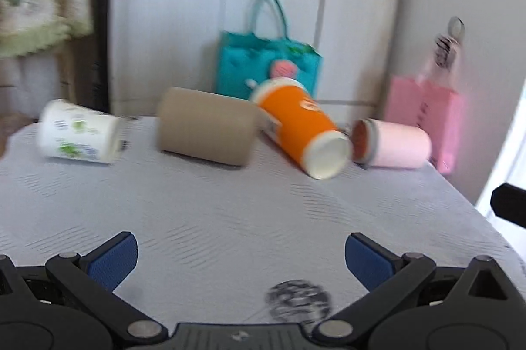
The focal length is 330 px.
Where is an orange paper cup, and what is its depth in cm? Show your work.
Pixel: (298, 123)
Edges: (279, 145), (321, 109)
Size in pixels = sqrt((321 - 279)^2 + (145 - 109)^2) = 55 px
Real size: about 6.6 cm
Depth = focal length * real size / size in pixels = 330 * 6.6 / 55 = 39.6 cm
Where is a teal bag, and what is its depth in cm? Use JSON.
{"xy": [247, 56], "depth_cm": 84.2}
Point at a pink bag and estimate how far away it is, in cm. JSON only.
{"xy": [421, 101], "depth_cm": 94.1}
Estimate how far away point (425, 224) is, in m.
0.310
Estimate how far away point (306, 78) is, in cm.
91.2
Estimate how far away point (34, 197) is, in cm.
26.8
